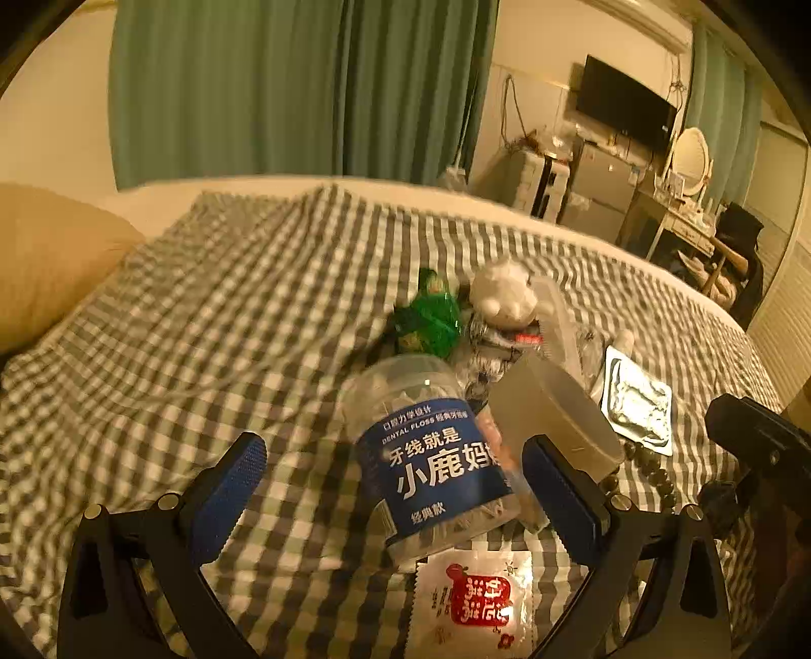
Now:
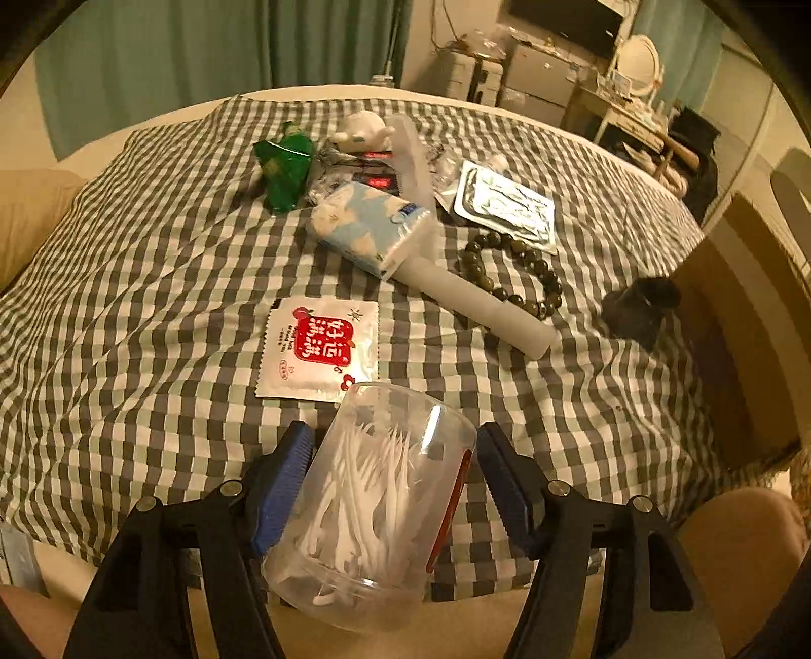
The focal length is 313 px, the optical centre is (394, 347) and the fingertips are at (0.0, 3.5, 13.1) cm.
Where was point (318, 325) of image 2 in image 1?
[476, 586]
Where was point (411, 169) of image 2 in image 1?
[561, 360]
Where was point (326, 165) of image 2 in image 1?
[473, 344]
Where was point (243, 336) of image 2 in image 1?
[379, 583]
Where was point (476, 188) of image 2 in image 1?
[619, 390]
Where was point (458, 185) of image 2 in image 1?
[603, 383]
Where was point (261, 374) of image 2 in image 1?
[412, 636]
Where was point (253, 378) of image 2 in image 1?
[402, 638]
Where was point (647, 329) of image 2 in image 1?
[730, 523]
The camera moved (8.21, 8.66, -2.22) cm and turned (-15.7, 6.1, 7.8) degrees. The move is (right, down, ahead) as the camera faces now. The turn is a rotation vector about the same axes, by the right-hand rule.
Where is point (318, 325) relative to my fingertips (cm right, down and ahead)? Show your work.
In image 1: (476, 586)
Lens distortion: too large to triangulate
Depth ≈ 17.1 cm
Right of the camera = (x − centre x) × depth ÷ focal length = (318 − 394) × 17.1 ÷ 313 = -4.2 cm
Down from the camera = (y − centre y) × depth ÷ focal length = (325 − 347) × 17.1 ÷ 313 = -1.2 cm
Offset = (right, down, depth) − fingertips = (-4.2, -1.2, 17.1) − (0.0, 3.5, 13.1) = (-4.2, -4.7, 4.0) cm
Is that point where the fingertips would close? no
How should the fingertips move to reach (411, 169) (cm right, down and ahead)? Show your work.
In image 1: (561, 360)
Lens distortion: too large to triangulate
Depth ≈ 22.8 cm
Right of the camera ≈ 1.5 cm
Down from the camera ≈ -14.7 cm
Offset = (right, down, depth) − fingertips = (1.5, -14.7, 22.8) − (0.0, 3.5, 13.1) = (1.5, -18.2, 9.7) cm
Is that point where the fingertips would close? no
